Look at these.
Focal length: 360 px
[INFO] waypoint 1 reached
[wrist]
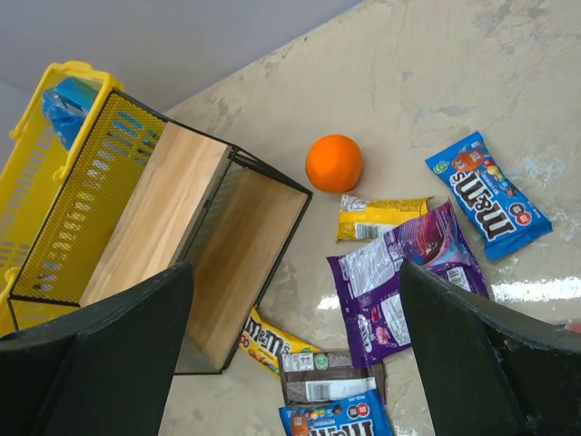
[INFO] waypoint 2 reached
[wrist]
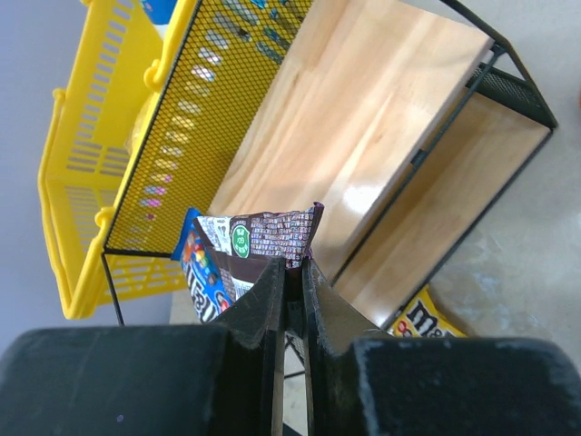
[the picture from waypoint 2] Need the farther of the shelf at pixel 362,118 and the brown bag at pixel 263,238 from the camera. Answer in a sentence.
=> Of the pair the shelf at pixel 362,118 and the brown bag at pixel 263,238, the one farther out is the shelf.
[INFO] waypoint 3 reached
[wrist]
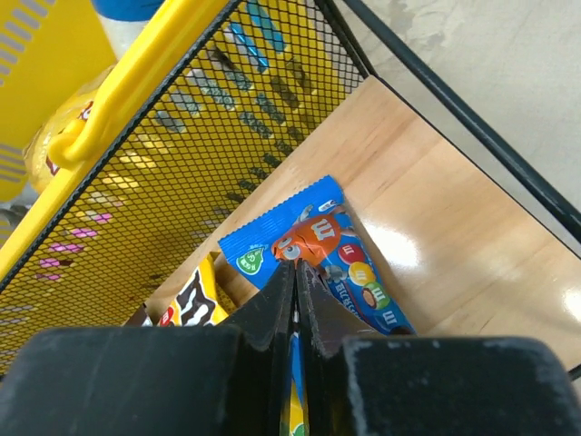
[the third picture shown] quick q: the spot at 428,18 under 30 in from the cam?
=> Yes
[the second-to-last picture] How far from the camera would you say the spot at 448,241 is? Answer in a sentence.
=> From where the picture was taken, the spot at 448,241 is about 13 in away.
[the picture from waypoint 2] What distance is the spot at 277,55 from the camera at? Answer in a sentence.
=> The distance between the camera and the spot at 277,55 comes out to 14 in.
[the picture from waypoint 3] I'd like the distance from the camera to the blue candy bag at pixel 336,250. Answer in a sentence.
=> Measured from the camera, the blue candy bag at pixel 336,250 is 6 in away.
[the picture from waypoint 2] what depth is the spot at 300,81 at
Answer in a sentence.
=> The z-distance from the camera to the spot at 300,81 is 11 in.
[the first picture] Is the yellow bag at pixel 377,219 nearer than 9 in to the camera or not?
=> No
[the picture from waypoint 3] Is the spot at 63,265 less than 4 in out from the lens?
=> No
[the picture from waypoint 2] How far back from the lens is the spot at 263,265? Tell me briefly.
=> The spot at 263,265 sits 6 in from the camera.
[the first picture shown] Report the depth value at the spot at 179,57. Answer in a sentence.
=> The z-distance from the camera to the spot at 179,57 is 28 in.
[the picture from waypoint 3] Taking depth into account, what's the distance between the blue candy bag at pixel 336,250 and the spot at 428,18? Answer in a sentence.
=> Measured in 3D, the distance from the blue candy bag at pixel 336,250 to the spot at 428,18 is 13 in.
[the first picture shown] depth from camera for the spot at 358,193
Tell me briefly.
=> The spot at 358,193 sits 19 in from the camera.
